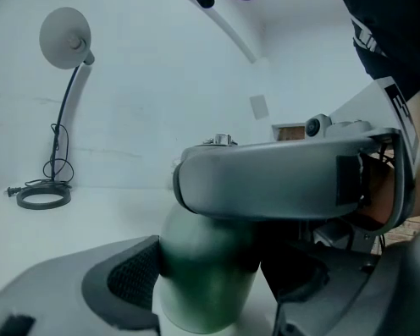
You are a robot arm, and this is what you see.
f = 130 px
further back: the spot at pixel (156,224) or the spot at pixel (104,137): spot at pixel (156,224)
distance from camera to the spot at pixel (236,112) (m): 0.978
est. distance the spot at pixel (240,289) to the spot at pixel (104,137) (m): 0.575
distance from camera to the spot at pixel (108,102) (m): 0.394
depth of the spot at pixel (210,291) (m): 0.073
distance camera to the spot at pixel (122,228) (m): 0.444
camera range to the spot at pixel (240,289) (m): 0.078
line length the spot at pixel (236,112) to the spot at pixel (108,102) (m): 0.857
